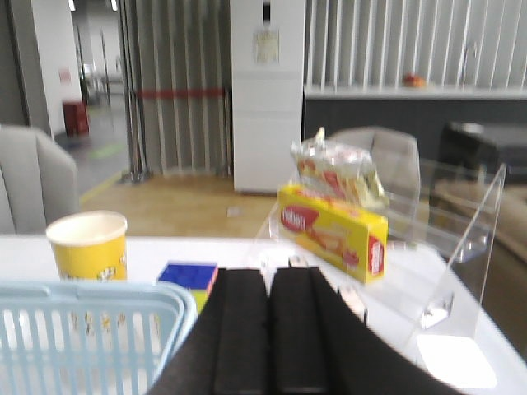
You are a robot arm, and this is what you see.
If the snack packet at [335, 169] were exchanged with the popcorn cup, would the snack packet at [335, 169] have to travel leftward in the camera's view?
yes
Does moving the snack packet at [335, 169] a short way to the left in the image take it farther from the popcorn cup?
no
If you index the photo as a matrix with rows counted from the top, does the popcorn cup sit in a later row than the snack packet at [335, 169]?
yes
